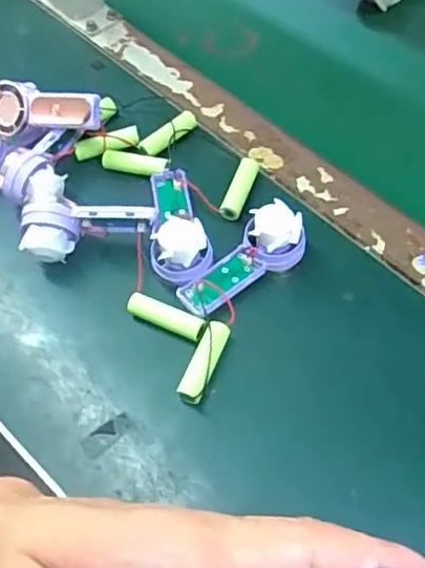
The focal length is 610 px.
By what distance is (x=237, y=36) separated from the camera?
0.61 meters

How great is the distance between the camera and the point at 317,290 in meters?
0.40

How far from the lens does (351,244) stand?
41.7cm

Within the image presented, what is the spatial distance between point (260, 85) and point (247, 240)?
0.31m

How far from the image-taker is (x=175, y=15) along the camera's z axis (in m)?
0.68

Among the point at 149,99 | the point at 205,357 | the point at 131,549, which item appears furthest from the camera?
the point at 149,99

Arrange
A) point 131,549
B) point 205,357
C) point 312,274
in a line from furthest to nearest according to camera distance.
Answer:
point 312,274
point 205,357
point 131,549

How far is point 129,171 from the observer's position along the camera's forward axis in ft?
1.55

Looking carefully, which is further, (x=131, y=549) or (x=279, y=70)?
(x=279, y=70)

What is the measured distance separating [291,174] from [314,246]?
0.07 m

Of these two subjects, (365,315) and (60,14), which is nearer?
(365,315)

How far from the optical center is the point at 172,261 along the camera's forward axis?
1.292ft

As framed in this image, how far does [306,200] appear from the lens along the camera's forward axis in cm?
44.2

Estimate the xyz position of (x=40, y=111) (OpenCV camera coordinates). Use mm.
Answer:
(-129, -129, 462)

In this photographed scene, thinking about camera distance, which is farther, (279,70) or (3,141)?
(279,70)

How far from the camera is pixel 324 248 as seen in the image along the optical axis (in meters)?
0.42

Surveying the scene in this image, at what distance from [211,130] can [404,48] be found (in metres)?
0.19

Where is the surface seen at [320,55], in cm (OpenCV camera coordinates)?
(10.2, -21.6, 57.6)

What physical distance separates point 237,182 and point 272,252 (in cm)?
9.2

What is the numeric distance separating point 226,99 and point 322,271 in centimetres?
18.9

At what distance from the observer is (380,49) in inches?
21.73

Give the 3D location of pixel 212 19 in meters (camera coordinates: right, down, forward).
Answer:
(0.000, -0.277, 0.641)

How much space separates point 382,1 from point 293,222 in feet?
1.04
